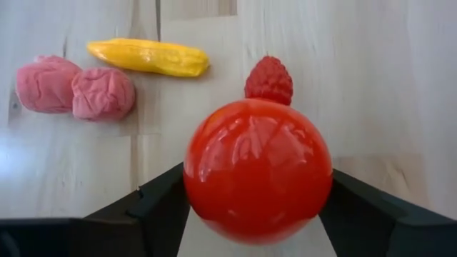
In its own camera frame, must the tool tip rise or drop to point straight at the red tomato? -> Up
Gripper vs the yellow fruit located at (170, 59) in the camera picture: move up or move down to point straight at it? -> Up
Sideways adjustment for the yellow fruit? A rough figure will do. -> 4 cm to the left
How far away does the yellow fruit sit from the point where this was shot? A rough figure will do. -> Approx. 12 cm
